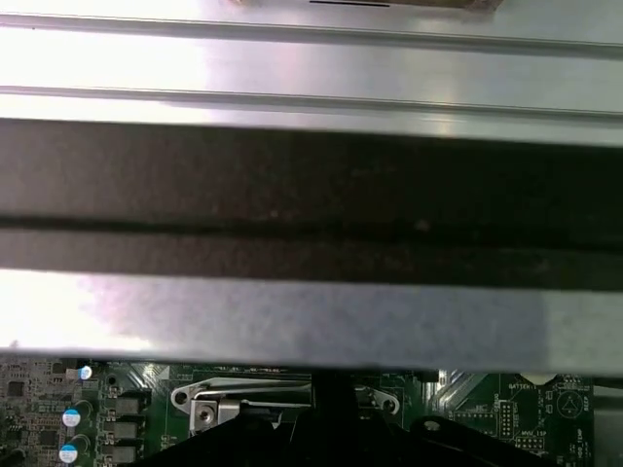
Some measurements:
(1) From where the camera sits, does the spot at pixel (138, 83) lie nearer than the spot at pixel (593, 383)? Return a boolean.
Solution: false
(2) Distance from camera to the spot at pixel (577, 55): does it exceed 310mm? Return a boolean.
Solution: false
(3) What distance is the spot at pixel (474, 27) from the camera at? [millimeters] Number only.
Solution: 212
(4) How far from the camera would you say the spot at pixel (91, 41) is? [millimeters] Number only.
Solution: 207
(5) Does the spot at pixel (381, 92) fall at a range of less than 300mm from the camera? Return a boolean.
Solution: true
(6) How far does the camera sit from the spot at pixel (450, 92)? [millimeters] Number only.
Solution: 212
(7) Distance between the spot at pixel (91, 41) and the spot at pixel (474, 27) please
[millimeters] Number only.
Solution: 210
